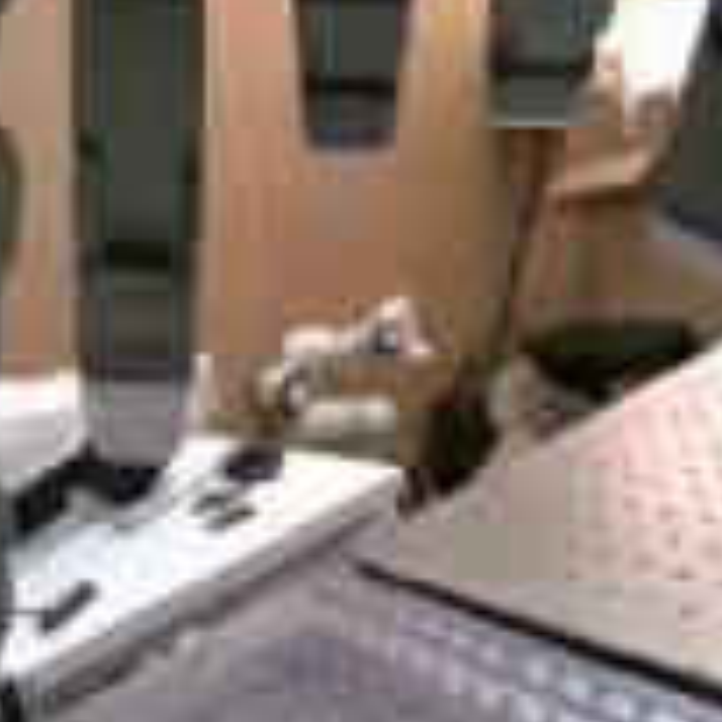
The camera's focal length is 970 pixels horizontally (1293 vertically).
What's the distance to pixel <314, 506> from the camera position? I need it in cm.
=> Maybe 94.3cm.
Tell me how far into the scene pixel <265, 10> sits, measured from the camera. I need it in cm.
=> Maybe 304.1cm.
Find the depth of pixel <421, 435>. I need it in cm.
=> Depth: 339.5cm.
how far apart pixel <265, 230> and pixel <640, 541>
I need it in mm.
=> Around 2573mm.
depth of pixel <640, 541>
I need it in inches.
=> Around 20.0in.
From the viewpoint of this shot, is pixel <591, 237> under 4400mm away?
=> Yes
